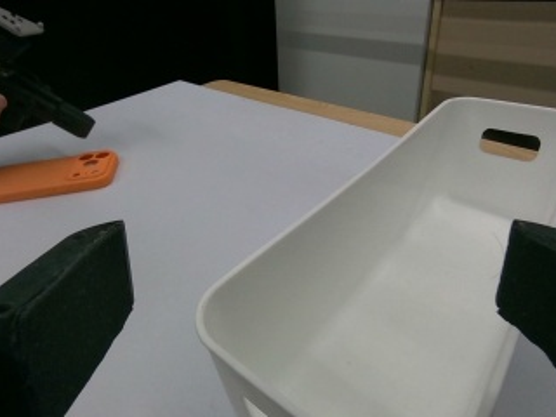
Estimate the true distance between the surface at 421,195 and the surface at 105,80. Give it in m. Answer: Roughly 1.170 m.
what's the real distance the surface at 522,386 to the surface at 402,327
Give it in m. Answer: Roughly 0.066 m.
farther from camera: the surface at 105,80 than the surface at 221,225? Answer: Yep.
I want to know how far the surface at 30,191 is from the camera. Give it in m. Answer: Roughly 0.400 m.
